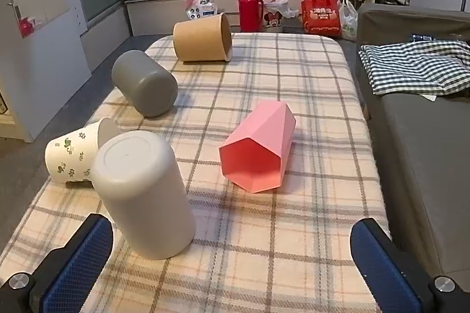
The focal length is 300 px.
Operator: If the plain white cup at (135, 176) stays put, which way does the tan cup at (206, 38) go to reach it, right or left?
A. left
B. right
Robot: A
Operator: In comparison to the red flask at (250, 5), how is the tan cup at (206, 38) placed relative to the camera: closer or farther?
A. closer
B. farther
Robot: A
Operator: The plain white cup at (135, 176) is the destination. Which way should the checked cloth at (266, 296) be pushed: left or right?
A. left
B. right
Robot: A
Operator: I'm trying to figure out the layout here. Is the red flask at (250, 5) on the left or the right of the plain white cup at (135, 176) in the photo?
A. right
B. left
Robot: A
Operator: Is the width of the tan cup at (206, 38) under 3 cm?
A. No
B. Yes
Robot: A
